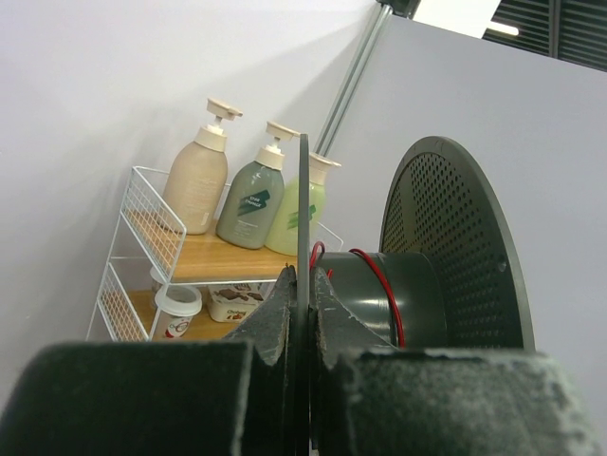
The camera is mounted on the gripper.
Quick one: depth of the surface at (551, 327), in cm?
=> about 69.7 centimeters
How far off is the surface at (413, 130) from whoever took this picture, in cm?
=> about 83.9 centimeters
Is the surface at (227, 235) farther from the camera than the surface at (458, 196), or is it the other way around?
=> the surface at (227, 235)
